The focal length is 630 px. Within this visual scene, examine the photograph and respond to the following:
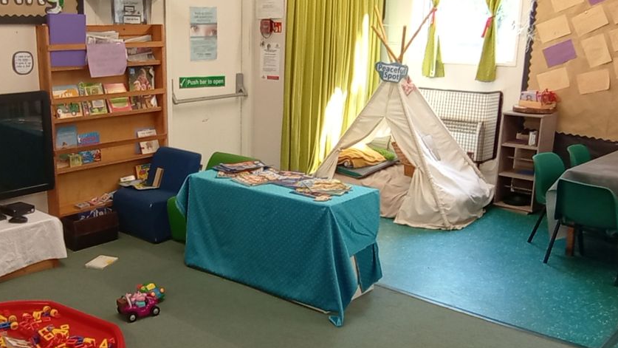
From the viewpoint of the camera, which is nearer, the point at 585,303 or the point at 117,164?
the point at 585,303

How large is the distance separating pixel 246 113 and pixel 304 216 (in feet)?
8.98

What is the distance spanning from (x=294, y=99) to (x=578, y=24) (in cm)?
253

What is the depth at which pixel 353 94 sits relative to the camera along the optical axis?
6943 mm

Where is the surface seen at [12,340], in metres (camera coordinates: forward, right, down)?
(3.08, -1.54, 0.86)

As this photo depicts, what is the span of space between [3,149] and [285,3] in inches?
115

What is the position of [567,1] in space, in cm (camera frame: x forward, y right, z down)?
(589, 219, -149)

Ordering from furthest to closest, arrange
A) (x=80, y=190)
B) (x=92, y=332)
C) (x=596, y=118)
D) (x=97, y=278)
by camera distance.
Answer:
1. (x=596, y=118)
2. (x=80, y=190)
3. (x=97, y=278)
4. (x=92, y=332)

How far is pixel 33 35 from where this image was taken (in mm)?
4380

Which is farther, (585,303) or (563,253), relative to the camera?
(563,253)

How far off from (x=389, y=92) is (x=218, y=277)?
2.37m

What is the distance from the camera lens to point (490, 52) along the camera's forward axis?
6.36 m

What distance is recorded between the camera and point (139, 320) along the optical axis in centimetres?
357

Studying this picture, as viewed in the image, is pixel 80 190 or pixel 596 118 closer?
pixel 80 190

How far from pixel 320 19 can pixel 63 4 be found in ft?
8.59

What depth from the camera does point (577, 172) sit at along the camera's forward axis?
15.7 feet

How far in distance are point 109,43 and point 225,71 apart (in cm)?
150

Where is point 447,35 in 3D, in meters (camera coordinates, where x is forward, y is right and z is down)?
(6.70, 1.35, -1.39)

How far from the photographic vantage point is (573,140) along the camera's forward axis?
6053mm

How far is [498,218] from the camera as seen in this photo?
6.00 metres

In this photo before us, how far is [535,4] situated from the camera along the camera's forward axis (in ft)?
19.9

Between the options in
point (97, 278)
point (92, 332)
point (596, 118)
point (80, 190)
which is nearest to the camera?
point (92, 332)

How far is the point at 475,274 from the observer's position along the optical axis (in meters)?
4.62
